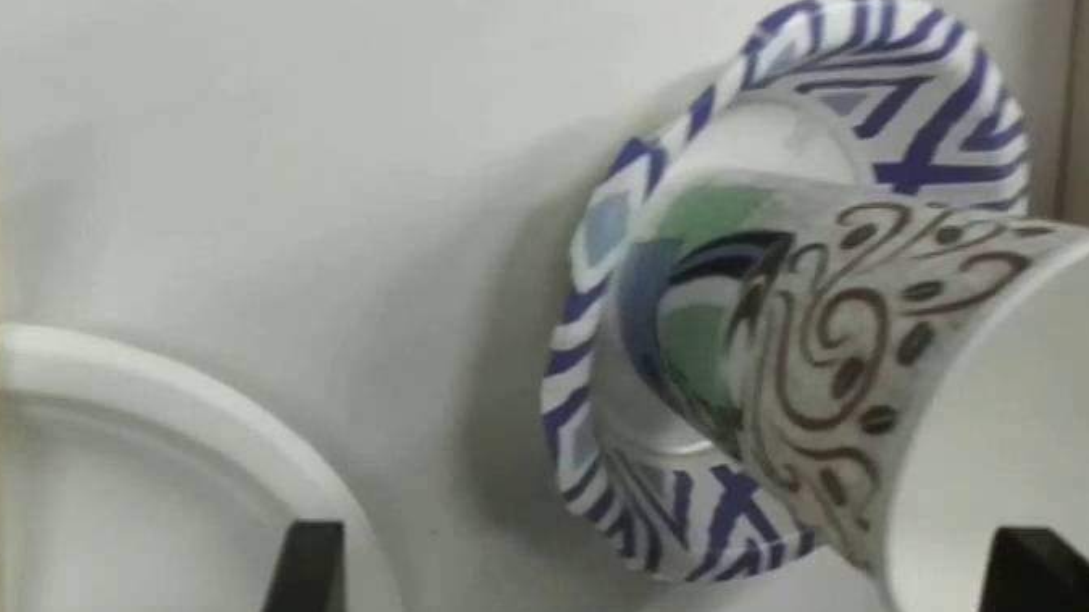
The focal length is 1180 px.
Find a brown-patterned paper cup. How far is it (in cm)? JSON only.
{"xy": [947, 362], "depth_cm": 20.0}
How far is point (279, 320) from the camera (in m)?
0.26
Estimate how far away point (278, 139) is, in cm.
24.4
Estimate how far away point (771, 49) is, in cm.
24.8
